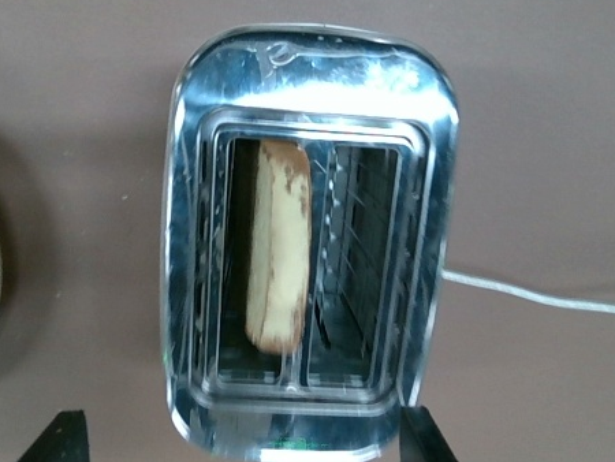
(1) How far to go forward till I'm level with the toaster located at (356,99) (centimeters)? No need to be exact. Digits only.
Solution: 12
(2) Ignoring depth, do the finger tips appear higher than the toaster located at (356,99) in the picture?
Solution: no
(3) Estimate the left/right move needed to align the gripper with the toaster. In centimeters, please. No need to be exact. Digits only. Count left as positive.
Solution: -5
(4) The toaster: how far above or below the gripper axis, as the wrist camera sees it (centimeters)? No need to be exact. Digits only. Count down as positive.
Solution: -11
